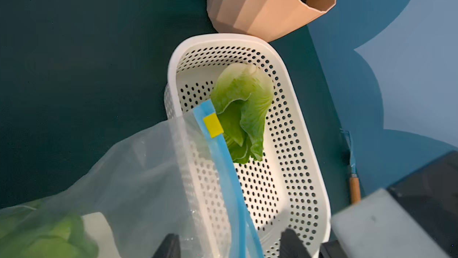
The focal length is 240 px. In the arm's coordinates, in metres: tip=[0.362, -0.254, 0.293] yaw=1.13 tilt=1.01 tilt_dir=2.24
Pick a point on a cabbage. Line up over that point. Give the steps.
Cabbage: pixel (242, 92)
Spot straight below the gripper: (102, 214)
Gap right in the picture ≈ 0.139 m
Gap up in the picture ≈ 0.148 m
Picture right, in the arm's axes = (cos(yaw), sin(yaw)) = (cos(1.13), sin(1.13)) = (0.427, 0.904)
Picture up, in the arm's axes = (-sin(yaw), cos(yaw)) = (-0.904, 0.427)
Move = gap right × picture right + gap up × picture up = 0.139 × (0.427, 0.904) + 0.148 × (-0.904, 0.427) = (-0.074, 0.189) m
Target = tip + move = (0.362, -0.254) + (-0.074, 0.189) = (0.288, -0.065) m
Distance to move = √((-0.074)² + 0.189²) = 0.203 m
Lined up before the move (within 0.02 m)? 0.203 ≥ 0.02, so no
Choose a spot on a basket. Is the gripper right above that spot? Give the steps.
Basket: pixel (286, 199)
Spot straight below the gripper: (102, 214)
Gap right in the picture ≈ 0.314 m
Gap up in the picture ≈ 0.018 m
Picture right, in the arm's axes = (cos(yaw), sin(yaw)) = (cos(1.13), sin(1.13)) = (0.427, 0.904)
Picture up, in the arm's axes = (-sin(yaw), cos(yaw)) = (-0.904, 0.427)
Move = gap right × picture right + gap up × picture up = 0.314 × (0.427, 0.904) + 0.018 × (-0.904, 0.427) = (0.118, 0.292) m
Target = tip + move = (0.362, -0.254) + (0.118, 0.292) = (0.480, 0.038) m
Distance to move = √(0.118² + 0.292²) = 0.315 m
Lined up (within 0.02 m)? 0.315 ≥ 0.02, so no
